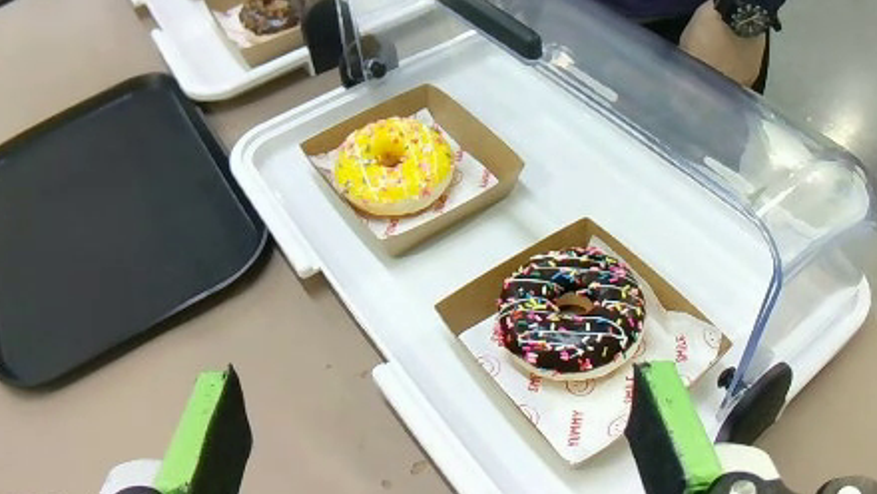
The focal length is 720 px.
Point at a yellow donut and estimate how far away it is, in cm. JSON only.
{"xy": [395, 164], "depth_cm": 55.9}
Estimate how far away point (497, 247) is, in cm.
52.3
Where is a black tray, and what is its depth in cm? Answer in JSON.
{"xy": [112, 220], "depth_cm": 57.7}
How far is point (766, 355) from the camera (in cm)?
35.8
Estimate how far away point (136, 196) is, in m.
0.598
